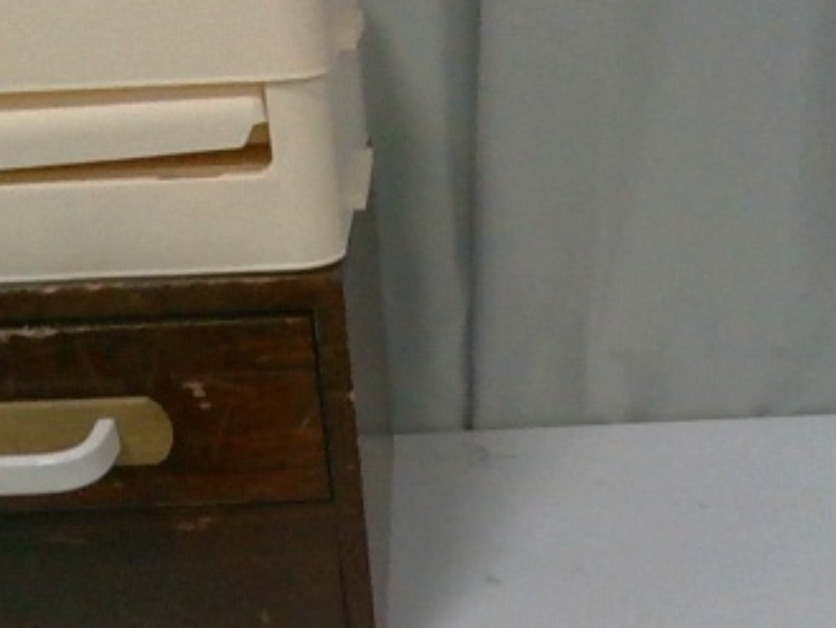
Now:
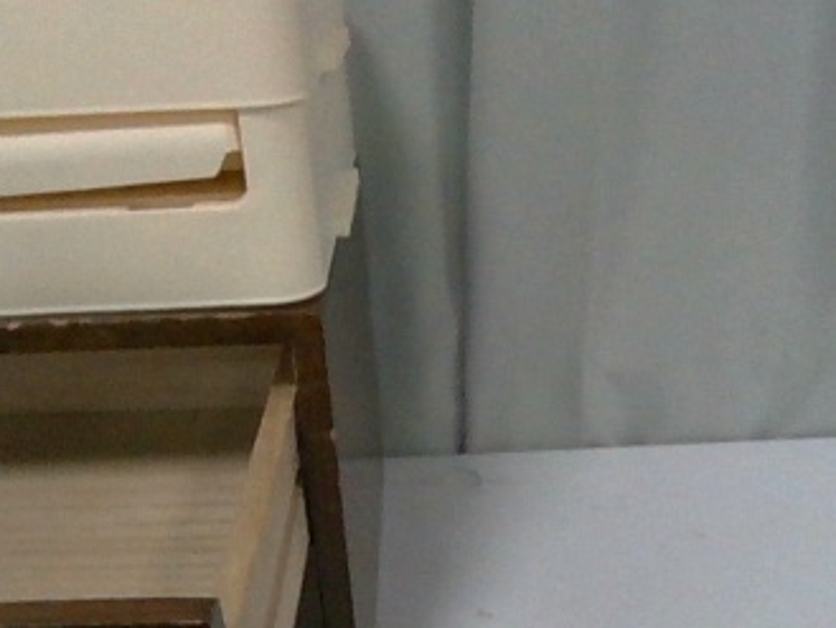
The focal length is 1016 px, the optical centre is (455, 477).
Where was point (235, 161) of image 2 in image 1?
[261, 133]
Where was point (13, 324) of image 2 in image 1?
[50, 288]
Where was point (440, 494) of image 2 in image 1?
[449, 469]
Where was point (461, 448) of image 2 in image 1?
[468, 425]
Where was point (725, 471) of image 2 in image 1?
[726, 447]
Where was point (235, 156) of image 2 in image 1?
[261, 128]
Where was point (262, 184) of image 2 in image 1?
[287, 154]
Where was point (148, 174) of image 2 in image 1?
[179, 144]
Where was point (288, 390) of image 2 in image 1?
[309, 353]
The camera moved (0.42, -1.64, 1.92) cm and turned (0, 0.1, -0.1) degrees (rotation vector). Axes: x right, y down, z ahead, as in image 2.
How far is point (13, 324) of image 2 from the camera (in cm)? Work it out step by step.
Same point in image 1: (50, 288)
Lens distortion: small
With the camera's turn undone = (50, 288) rotated by (0, -0.1, 0.1) degrees = (48, 287)
Parallax in y = 287 − 324 = -37 px
Pixels from centre = 287 − 477 = -190 px
Depth = (focal length × move down − pixels from centre × move ahead) / parallax = (1016 × (-1.64) − (-190) × 1.92) / (-37) = (-1666.24 − (-364.8)) / (-37) = -1301.44 / (-37) = 35.2 cm
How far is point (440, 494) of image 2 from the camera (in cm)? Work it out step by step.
Same point in image 1: (449, 469)
Lens distortion: small
With the camera's turn undone = (449, 469) rotated by (0, -0.1, 0.1) degrees = (447, 469)
Parallax in y = 469 − 494 = -25 px
Pixels from centre = 469 − 477 = -8 px
Depth = (focal length × move down − pixels from centre × move ahead) / parallax = (1016 × (-1.64) − (-8) × 1.92) / (-25) = (-1666.24 − (-15.36)) / (-25) = -1650.88 / (-25) = 66.0 cm
